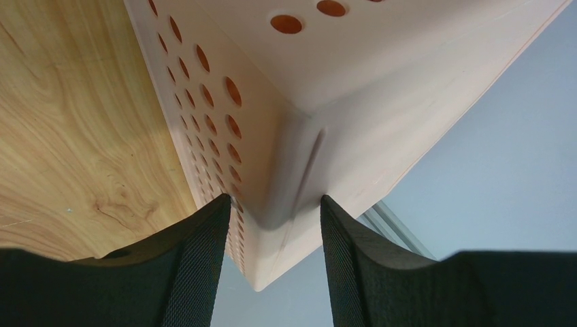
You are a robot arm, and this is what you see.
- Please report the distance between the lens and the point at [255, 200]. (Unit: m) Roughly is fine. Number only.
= 0.12
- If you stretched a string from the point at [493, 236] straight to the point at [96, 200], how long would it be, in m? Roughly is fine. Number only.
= 0.36
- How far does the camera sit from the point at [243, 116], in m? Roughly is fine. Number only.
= 0.09
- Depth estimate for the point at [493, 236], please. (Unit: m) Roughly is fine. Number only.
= 0.30
